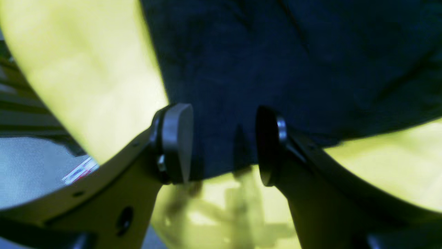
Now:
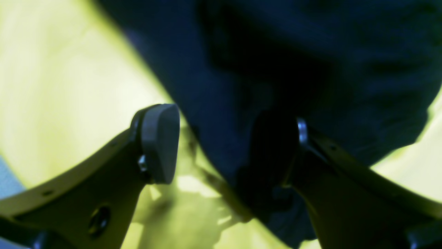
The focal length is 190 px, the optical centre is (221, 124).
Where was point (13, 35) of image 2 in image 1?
[143, 73]
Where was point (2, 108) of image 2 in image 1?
[131, 135]
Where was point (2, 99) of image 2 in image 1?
[132, 127]
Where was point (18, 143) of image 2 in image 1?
hidden
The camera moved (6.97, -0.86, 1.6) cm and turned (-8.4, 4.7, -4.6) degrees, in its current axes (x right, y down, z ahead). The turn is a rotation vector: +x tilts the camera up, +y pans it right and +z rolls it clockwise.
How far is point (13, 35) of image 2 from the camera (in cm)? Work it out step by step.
In image 1: (143, 73)
Lens distortion: too large to triangulate
Depth ~ 12.6 cm
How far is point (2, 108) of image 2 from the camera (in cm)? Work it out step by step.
In image 1: (131, 135)
Lens distortion: too large to triangulate
Depth ~ 13.1 cm
